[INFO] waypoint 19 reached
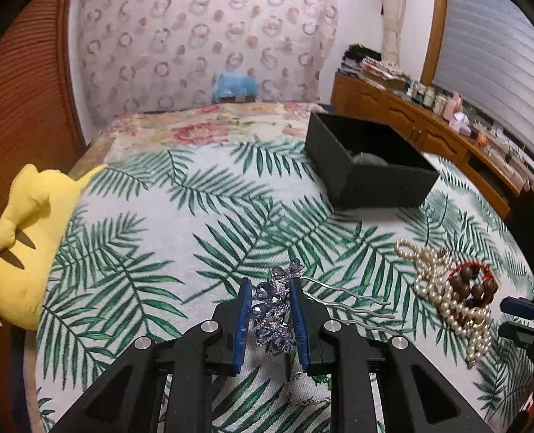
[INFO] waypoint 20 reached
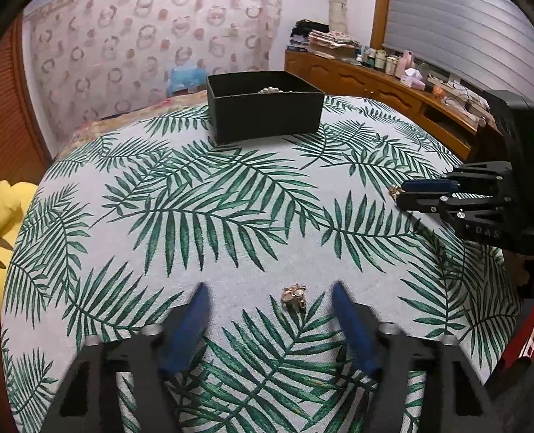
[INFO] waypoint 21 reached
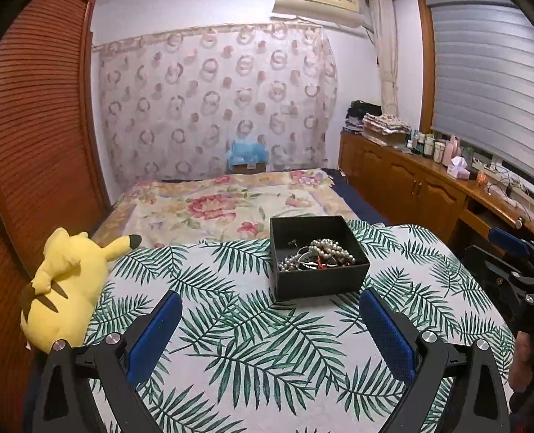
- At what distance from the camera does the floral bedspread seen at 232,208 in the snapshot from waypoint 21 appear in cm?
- 113.2 cm.
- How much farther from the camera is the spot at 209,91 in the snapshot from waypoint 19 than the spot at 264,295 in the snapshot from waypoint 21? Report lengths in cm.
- 141.0 cm.
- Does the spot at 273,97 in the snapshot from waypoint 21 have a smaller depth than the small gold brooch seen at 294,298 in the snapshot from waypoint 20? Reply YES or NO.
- NO.
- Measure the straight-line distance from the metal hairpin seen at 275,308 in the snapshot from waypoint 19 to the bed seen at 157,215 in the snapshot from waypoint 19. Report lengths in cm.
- 14.2 cm.
